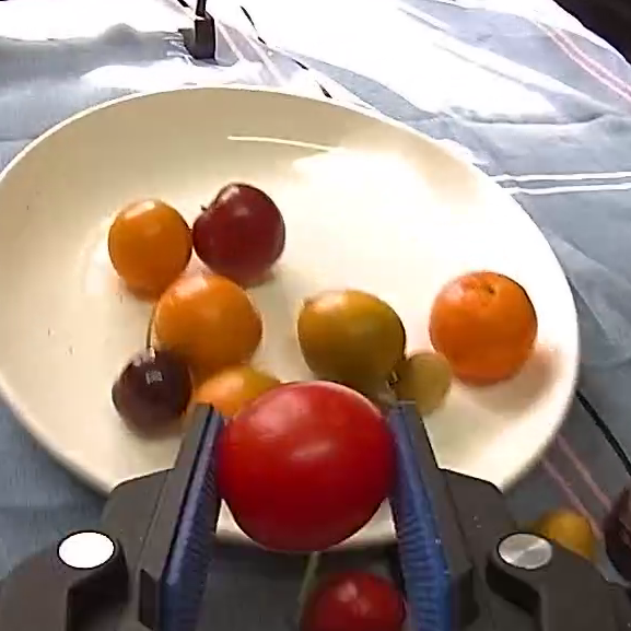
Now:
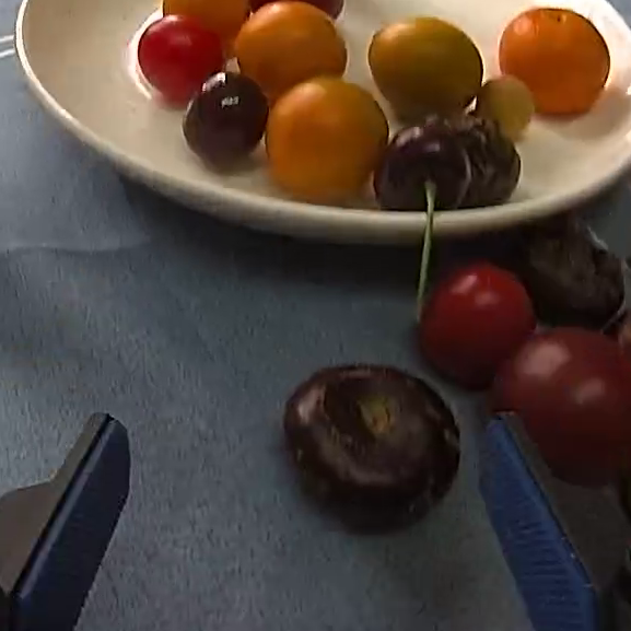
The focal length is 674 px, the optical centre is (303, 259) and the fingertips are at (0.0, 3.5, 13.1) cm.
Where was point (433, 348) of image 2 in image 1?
out of view
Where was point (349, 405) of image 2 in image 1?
out of view
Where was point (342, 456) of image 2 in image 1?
out of view
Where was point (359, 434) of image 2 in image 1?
out of view
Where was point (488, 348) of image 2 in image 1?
out of view
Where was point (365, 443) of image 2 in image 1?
out of view
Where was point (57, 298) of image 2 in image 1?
out of view
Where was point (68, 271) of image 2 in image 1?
out of view
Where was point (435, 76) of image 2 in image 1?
[359, 353]
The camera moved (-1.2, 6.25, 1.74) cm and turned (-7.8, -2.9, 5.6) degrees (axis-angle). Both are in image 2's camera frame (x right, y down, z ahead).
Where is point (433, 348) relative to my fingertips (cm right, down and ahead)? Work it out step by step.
In image 1: out of view, so can't triangulate
Depth by eye ≈ 17.2 cm
Right of the camera = (x - centre x) * depth / focal length = (433 - 303) * 17.2 / 674 = 3.3 cm
Down from the camera = (y - centre y) * depth / focal length = (348 - 259) * 17.2 / 674 = 2.3 cm
Offset = (right, down, depth) - fingertips = (3.3, 2.3, 17.2) - (0.0, 3.5, 13.1) = (3.3, -1.2, 4.1) cm
Would the fingertips close on that exact spot? no
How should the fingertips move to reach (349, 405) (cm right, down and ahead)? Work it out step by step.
In image 1: out of view, so can't triangulate
Depth by eye ≈ 15.2 cm
Right of the camera = (x - centre x) * depth / focal length = (349 - 303) * 15.2 / 674 = 1.0 cm
Down from the camera = (y - centre y) * depth / focal length = (405 - 259) * 15.2 / 674 = 3.3 cm
Offset = (right, down, depth) - fingertips = (1.0, 3.3, 15.2) - (0.0, 3.5, 13.1) = (1.0, -0.2, 2.1) cm
Would the fingertips close on that exact spot? no
